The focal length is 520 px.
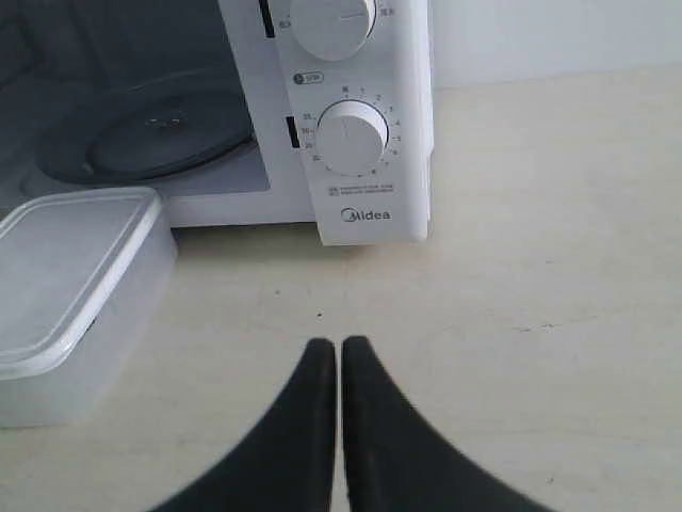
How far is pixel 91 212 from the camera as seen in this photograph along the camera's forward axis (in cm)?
42.1

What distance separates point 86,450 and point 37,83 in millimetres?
451

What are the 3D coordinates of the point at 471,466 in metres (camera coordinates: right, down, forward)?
(0.018, 0.031, 0.070)

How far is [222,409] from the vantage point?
0.323 m

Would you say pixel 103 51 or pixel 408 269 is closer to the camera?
pixel 408 269

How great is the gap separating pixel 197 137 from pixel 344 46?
27.1cm

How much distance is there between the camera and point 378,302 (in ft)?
1.228

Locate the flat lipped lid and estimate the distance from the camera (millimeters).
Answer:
(75,289), 344 millimeters

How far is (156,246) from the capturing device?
16.27 inches

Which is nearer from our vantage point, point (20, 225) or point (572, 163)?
point (20, 225)

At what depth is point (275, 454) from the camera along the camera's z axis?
0.238 ft

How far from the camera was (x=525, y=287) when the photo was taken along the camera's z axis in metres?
0.363

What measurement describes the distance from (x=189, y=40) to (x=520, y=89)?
1.291ft

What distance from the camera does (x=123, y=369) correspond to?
1.192 feet

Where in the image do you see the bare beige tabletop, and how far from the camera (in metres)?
(533, 353), 0.318 metres

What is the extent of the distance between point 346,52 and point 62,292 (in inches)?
9.27

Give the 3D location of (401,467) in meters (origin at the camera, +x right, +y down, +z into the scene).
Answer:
(0.008, 0.030, 0.069)

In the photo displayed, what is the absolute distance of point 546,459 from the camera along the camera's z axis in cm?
26.6

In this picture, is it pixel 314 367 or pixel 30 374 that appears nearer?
pixel 314 367
